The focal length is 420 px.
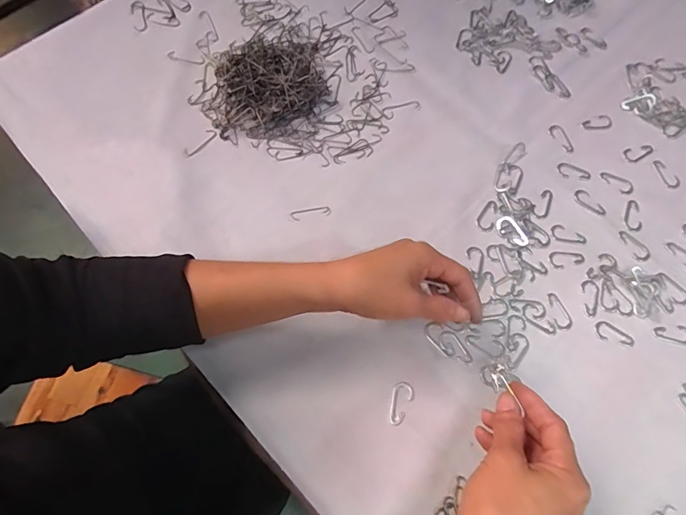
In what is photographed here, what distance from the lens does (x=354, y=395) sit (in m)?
0.378

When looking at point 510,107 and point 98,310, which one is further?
point 510,107

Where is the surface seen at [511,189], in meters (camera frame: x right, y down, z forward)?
(0.179, -0.072, 0.451)

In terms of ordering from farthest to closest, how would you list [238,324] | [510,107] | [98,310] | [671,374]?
1. [510,107]
2. [671,374]
3. [238,324]
4. [98,310]

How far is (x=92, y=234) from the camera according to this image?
1.365 ft

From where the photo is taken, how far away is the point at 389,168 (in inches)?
18.18

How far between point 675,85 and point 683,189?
0.466 ft

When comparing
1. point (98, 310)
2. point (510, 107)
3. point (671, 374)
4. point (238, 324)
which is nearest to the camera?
point (98, 310)

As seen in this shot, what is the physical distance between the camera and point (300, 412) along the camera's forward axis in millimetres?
368

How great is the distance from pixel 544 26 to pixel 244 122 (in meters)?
0.393

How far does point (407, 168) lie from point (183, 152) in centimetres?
24.0

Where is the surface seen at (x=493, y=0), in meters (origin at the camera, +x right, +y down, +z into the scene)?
(0.193, -0.329, 0.543)

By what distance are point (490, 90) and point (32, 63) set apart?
534 millimetres

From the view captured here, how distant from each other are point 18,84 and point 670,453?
0.758 metres

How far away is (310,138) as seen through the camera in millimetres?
465

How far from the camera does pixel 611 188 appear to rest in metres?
0.459

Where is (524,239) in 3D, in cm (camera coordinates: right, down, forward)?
(18.5, -1.9, 43.5)

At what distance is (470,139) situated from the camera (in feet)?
1.556

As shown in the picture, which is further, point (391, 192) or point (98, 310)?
point (391, 192)

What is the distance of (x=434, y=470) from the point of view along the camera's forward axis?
14.15 inches

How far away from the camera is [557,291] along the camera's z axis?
41.7cm

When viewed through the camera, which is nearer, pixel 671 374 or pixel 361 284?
pixel 361 284

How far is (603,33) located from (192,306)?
57.9 centimetres
